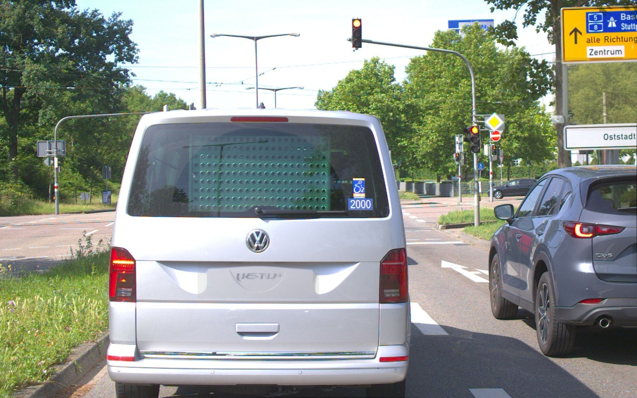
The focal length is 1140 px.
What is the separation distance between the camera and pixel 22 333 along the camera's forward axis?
9000 millimetres

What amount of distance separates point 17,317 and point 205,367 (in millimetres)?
4231

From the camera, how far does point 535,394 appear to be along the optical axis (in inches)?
323

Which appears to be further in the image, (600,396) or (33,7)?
(33,7)

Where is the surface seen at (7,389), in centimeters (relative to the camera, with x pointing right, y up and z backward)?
(-194, -121, -712)

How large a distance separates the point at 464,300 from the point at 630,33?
34.9 ft

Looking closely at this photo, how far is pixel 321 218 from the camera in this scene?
6.47 metres

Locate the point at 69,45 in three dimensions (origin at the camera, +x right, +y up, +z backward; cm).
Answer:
(-1685, 1013, -7751)

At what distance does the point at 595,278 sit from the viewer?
8938 millimetres

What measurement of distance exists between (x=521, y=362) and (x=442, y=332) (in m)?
1.81

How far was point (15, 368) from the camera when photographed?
7.30 m

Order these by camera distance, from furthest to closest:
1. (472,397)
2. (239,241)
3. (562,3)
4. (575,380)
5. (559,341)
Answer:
(562,3), (559,341), (575,380), (472,397), (239,241)

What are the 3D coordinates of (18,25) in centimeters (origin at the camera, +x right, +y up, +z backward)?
(-1947, 1102, -7433)

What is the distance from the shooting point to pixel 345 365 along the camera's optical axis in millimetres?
6483

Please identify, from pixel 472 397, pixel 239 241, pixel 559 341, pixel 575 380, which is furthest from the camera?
pixel 559 341

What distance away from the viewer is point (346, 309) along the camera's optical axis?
6.47 meters

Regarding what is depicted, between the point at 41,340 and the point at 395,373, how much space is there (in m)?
3.80

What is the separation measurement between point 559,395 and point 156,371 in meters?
3.18

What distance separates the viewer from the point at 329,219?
6.46 meters

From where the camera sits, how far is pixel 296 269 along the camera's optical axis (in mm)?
6729

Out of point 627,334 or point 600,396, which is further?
point 627,334

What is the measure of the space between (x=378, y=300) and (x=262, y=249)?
730 millimetres

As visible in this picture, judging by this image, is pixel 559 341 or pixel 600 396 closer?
pixel 600 396
